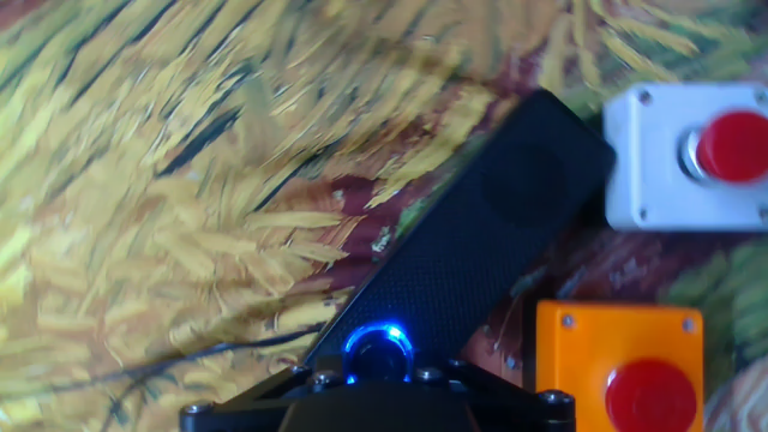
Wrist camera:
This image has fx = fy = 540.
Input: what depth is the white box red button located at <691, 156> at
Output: 25.9 cm
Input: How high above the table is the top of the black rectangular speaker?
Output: 5.6 cm
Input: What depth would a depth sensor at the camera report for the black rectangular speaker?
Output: 27.3 cm
